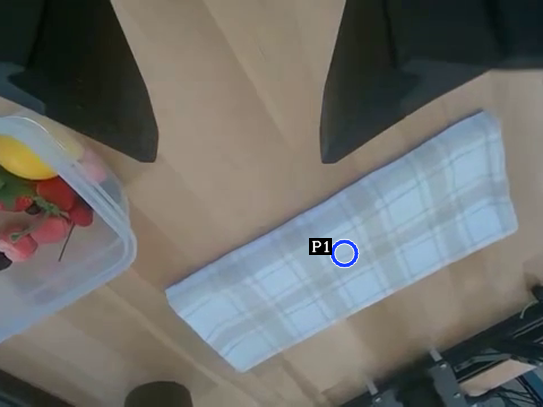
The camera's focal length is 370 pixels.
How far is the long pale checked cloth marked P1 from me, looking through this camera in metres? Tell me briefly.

I'd estimate 0.379 meters.

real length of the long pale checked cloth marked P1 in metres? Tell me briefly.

Somewhere around 0.357 meters.

